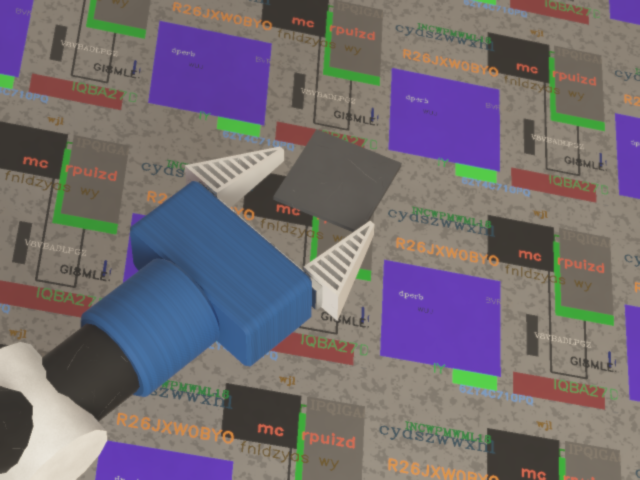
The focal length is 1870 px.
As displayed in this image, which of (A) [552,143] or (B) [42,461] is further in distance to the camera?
(A) [552,143]

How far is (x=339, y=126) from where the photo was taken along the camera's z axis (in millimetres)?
1506

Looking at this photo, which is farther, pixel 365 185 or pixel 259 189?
pixel 259 189

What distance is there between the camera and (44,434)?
1.113 m

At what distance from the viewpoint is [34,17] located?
4.903 feet

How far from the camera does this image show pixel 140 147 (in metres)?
1.446

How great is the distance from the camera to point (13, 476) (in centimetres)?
111.6

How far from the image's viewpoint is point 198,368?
1.345m

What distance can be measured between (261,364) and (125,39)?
31.1cm

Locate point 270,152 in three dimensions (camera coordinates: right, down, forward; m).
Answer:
(-0.034, -0.059, 1.269)

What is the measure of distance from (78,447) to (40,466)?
0.031 m

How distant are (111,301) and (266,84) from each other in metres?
0.390

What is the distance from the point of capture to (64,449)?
111.5 cm

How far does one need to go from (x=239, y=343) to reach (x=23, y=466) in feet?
0.528

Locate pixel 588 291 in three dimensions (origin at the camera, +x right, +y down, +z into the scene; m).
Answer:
(0.211, 0.040, 1.470)

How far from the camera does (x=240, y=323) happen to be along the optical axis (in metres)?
1.169
